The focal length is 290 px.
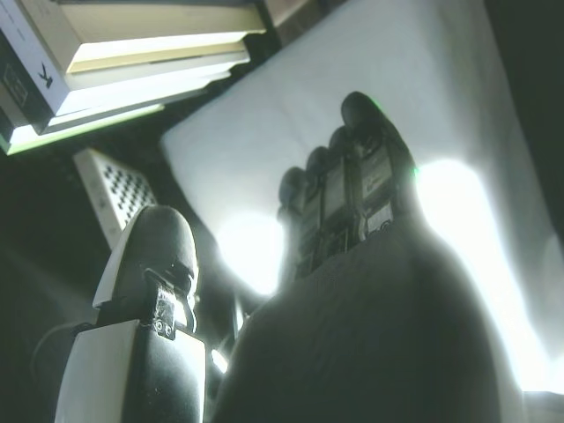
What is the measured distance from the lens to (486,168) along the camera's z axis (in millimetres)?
316

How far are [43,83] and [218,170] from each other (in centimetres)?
32.5

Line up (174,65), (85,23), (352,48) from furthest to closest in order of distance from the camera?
(352,48), (174,65), (85,23)

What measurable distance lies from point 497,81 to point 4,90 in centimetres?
43.4

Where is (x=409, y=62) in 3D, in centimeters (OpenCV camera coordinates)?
(10.5, -15.9, 28.2)

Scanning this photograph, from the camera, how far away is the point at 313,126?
0.37 m

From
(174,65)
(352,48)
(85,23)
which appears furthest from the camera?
(352,48)

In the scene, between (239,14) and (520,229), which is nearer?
(239,14)

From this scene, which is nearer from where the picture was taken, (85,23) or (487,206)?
(85,23)

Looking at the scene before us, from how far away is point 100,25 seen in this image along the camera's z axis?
0.15 m

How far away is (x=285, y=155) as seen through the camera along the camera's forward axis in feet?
1.36

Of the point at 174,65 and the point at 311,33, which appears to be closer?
the point at 174,65

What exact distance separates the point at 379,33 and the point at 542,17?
0.19m

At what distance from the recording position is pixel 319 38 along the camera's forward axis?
0.32m

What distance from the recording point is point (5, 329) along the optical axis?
514 millimetres

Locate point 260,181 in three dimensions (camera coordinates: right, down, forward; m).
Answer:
(-0.066, -0.068, 0.461)

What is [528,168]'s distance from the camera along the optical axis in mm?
370

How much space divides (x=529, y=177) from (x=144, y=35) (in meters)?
0.44

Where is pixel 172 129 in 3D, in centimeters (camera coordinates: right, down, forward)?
(-22.5, -16.5, 50.5)

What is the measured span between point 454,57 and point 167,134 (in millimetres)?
453

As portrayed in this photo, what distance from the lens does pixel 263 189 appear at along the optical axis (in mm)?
464

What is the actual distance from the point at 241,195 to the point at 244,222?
0.06 meters

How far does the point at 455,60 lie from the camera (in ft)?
0.90
